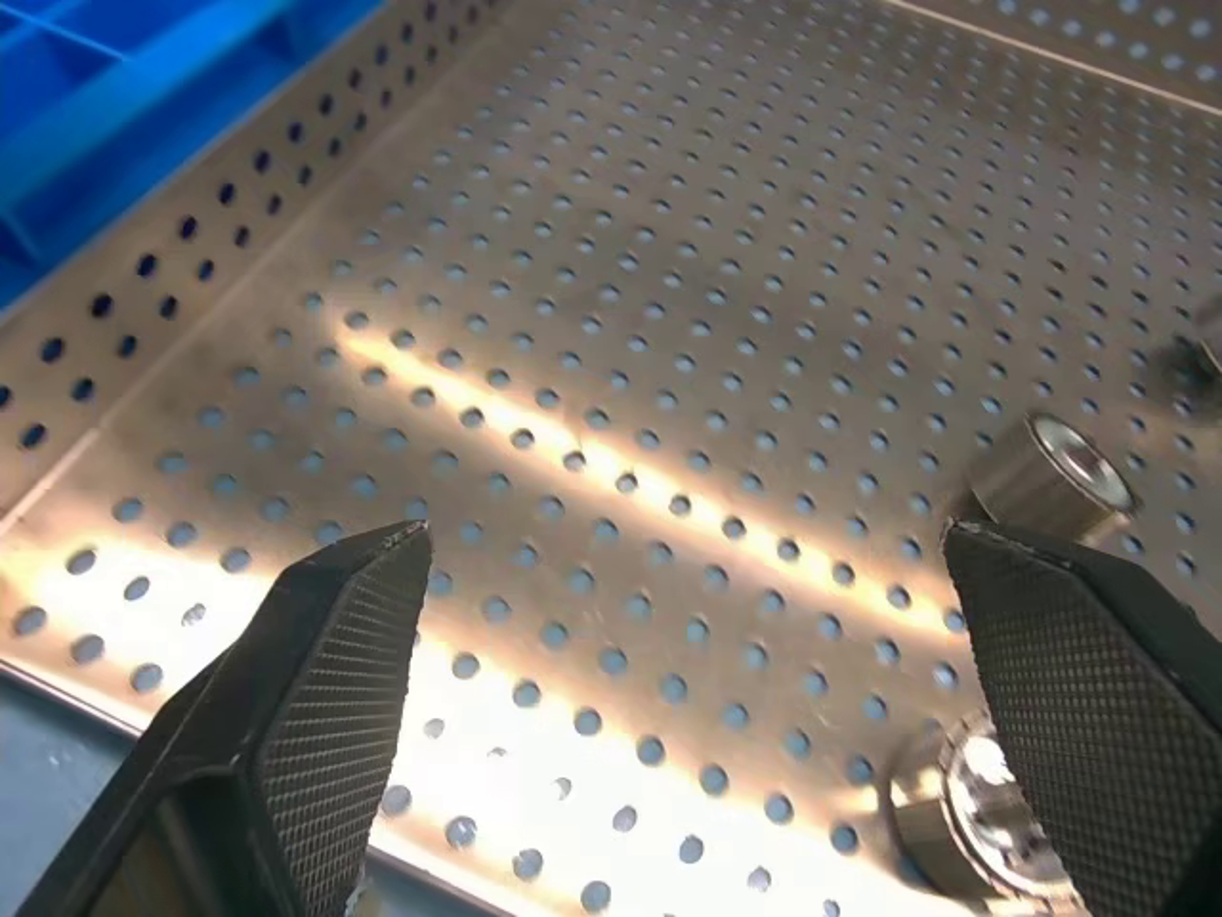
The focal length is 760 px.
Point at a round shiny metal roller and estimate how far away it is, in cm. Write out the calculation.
Pixel: (1045, 482)
Opposite edges: (999, 438), (1095, 534)
Size in the image = sqrt((1095 - 999)**2 + (534 - 438)**2) = 136 px
True size ~ 3.5 cm
Distance from the camera = focal length * true size / size in the image = 760 * 3.5 / 136 = 19.6 cm
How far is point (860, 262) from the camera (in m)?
0.275
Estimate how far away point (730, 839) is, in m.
0.171
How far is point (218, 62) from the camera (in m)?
0.198
